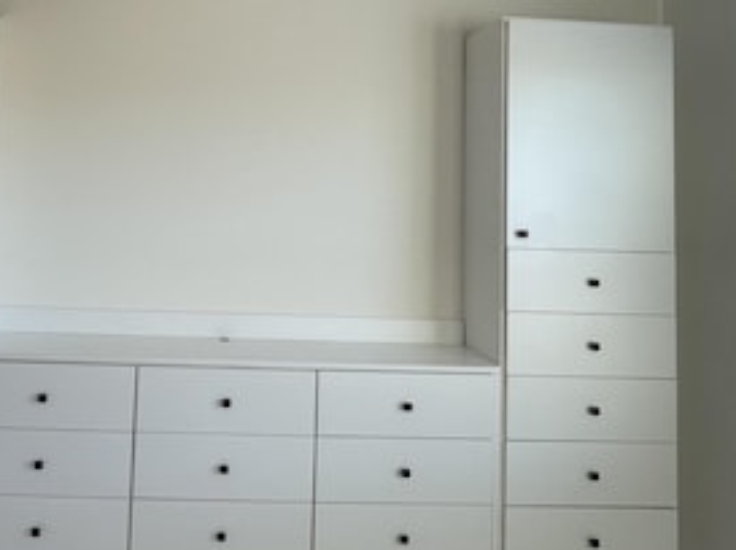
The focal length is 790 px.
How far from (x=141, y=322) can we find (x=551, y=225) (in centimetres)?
148

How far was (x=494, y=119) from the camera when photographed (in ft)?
9.19

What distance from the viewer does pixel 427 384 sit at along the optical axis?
8.94 feet

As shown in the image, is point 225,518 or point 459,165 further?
point 459,165

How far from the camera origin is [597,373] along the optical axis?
9.35 ft

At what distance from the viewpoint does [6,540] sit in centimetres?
247

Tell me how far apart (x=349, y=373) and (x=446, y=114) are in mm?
1090

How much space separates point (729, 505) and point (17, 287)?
2.55 meters

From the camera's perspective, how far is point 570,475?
2852 mm

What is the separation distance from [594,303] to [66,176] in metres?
1.90

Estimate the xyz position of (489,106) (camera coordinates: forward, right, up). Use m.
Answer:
(2.84, 0.41, 0.61)

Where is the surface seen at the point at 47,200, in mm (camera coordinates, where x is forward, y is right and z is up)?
(2778, -1201, 274)

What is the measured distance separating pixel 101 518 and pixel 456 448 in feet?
3.80

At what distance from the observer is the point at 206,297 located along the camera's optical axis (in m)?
2.93

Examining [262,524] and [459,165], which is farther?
[459,165]

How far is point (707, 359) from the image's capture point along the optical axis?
10.2 ft

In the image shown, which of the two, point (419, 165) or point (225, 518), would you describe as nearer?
point (225, 518)

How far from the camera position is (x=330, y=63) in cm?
297

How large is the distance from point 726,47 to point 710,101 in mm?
195

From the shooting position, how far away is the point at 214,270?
2.94 metres

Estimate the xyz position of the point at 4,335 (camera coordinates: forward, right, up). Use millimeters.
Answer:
(2728, -1318, -219)
